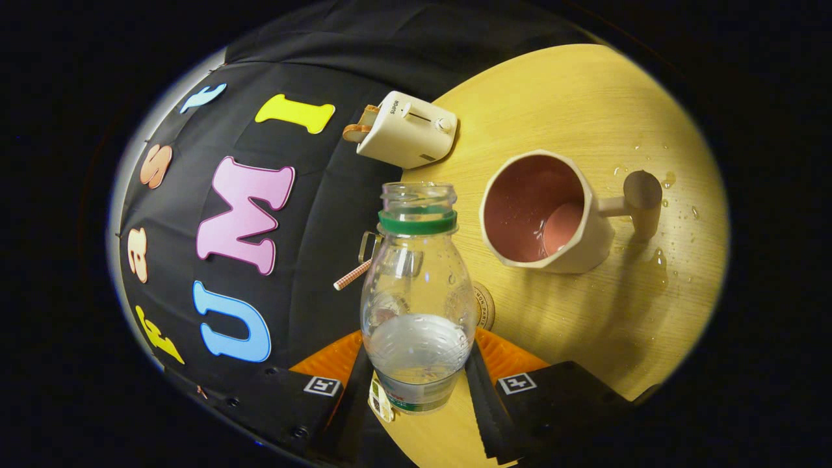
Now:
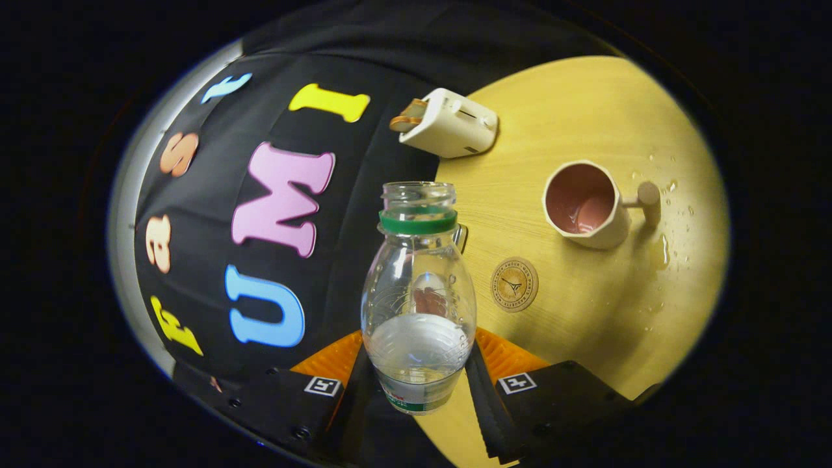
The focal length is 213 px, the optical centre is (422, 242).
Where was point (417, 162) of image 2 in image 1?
[379, 174]
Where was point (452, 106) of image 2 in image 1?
[402, 110]
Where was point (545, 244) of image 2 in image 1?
[502, 265]
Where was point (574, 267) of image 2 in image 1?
[540, 293]
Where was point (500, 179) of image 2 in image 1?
[456, 188]
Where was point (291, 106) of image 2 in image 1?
[257, 118]
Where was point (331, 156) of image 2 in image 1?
[291, 170]
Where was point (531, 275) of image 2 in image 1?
[486, 303]
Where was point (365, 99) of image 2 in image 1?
[330, 108]
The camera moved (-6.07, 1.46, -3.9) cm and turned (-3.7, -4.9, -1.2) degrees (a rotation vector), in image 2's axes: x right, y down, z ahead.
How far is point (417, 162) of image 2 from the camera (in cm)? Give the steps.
Match in image 1: (379, 174)
Lens distortion: too large to triangulate
Estimated depth ≈ 68.9 cm
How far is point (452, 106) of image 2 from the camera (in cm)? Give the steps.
Match in image 1: (402, 110)
Lens distortion: too large to triangulate
Estimated depth ≈ 33.0 cm
